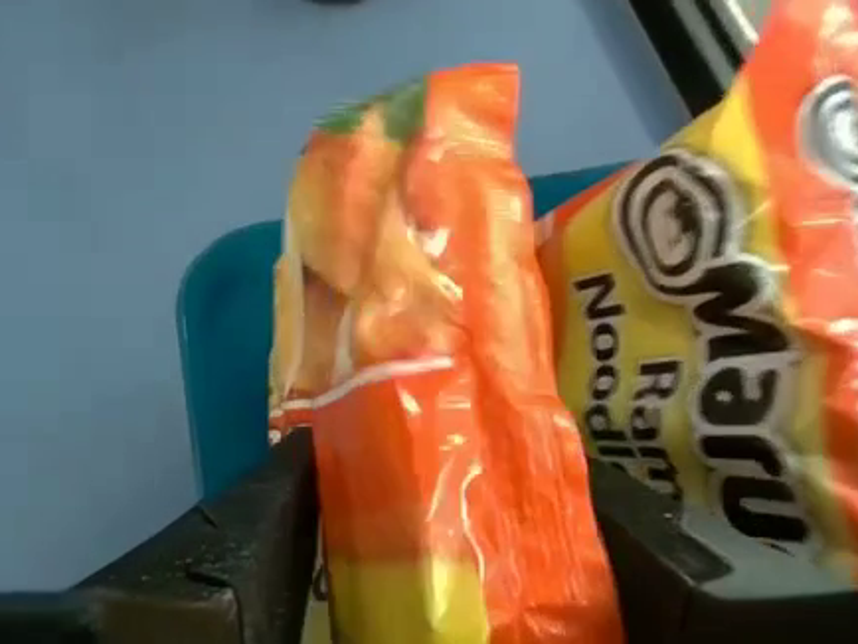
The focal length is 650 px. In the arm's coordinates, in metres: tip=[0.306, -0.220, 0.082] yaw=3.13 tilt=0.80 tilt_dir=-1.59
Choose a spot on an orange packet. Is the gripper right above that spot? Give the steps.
Orange packet: at (433, 396)
Spot straight below the gripper: (434, 469)
Error right in the picture: about -0.003 m
Error up in the picture: about -0.001 m
Picture right, in the arm's axes = (cos(yaw), sin(yaw)) = (cos(3.13), sin(3.13)) = (-1.000, 0.012)
Picture up, in the arm's axes = (-sin(yaw), cos(yaw)) = (-0.012, -1.000)
Move = error right * picture right + error up * picture up = -0.003 * (-1.000, 0.012) + (-0.001) * (-0.012, -1.000) = (0.003, 0.001) m
Goal = tip + move = (0.306, -0.220) + (0.003, 0.001) = (0.309, -0.219) m
Length of the move = sqrt(0.003^2 + 0.001^2) = 0.003 m
Lined up (within 0.02 m)? 0.003 < 0.02, so yes
